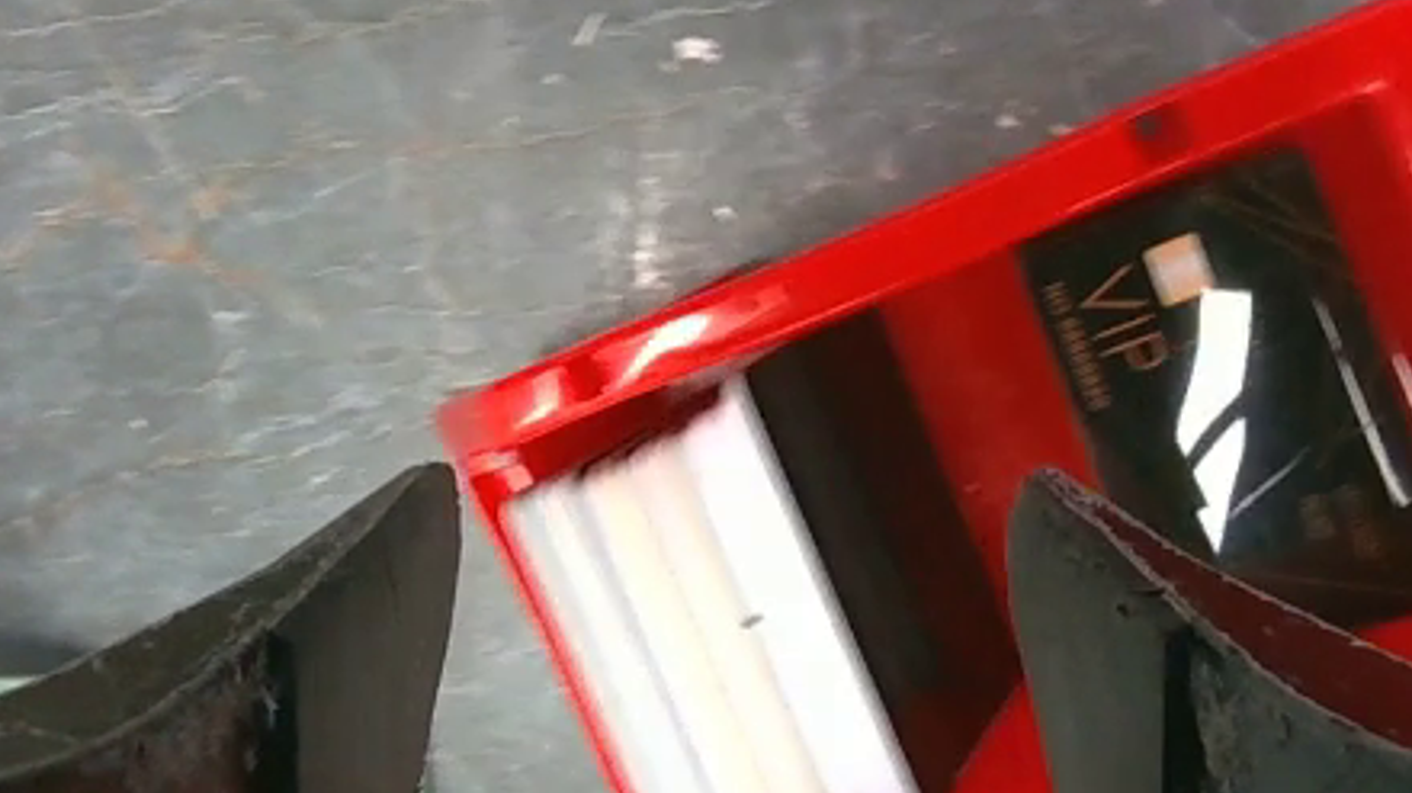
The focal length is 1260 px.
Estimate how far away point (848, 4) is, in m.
0.247
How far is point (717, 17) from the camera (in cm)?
25.4
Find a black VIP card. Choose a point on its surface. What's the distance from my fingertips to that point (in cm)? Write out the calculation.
Where the fingertips would meet: at (727, 494), depth: about 14.9 cm
Black VIP card: at (1224, 364), depth: about 22.7 cm
Forward = object depth - fingertip depth = 22.7 - 14.9 = 7.8 cm
Right of the fingertips: about 8.9 cm
Down from the fingertips: about -1.4 cm
Total distance = sqrt(forward^2 + right^2 + down^2) = sqrt(7.8^2 + 8.9^2 + (-1.4)^2) = 11.9 cm
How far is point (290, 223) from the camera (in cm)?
28.7
